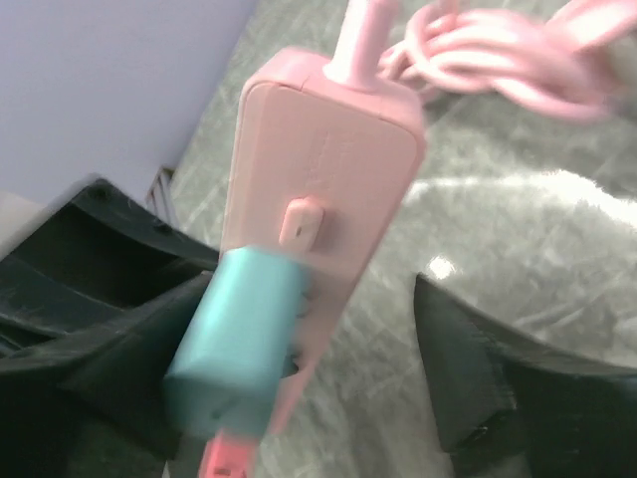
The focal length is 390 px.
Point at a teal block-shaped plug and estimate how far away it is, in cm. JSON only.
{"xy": [239, 339], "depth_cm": 10.0}
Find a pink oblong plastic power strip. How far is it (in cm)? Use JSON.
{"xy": [328, 169], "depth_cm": 10.2}
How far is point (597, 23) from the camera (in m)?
0.147
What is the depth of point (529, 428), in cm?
6.2
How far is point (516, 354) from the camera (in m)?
0.077
